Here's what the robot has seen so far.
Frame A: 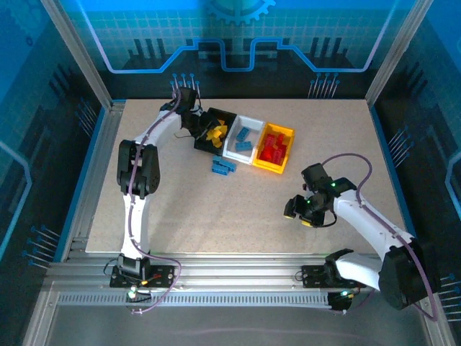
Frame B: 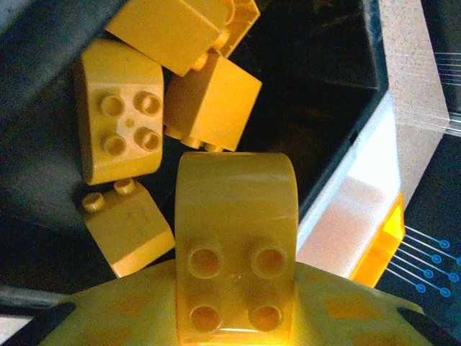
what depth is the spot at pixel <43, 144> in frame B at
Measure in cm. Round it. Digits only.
12
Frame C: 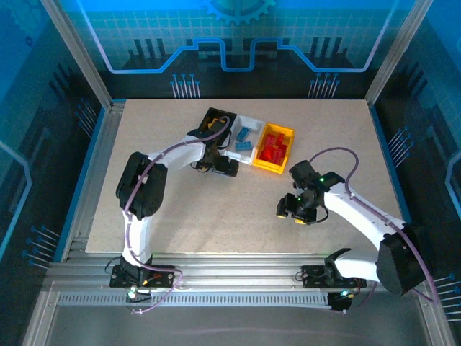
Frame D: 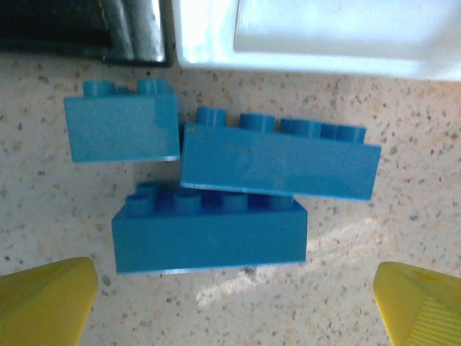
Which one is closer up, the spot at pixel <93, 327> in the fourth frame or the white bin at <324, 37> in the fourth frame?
white bin at <324, 37> in the fourth frame
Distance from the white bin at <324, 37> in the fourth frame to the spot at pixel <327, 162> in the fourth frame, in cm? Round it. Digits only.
4
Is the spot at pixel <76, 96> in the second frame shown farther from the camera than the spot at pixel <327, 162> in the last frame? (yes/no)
Yes
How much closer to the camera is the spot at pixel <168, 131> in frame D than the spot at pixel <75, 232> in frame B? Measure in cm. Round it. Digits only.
6
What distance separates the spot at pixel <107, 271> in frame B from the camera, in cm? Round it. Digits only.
14
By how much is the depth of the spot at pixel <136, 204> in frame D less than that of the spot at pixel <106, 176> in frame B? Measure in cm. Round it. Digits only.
3
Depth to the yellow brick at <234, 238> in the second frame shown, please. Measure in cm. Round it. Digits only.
8
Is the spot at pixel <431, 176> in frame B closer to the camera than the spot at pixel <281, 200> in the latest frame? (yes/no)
No
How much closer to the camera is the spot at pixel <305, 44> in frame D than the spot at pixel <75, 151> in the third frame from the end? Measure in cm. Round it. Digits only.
5
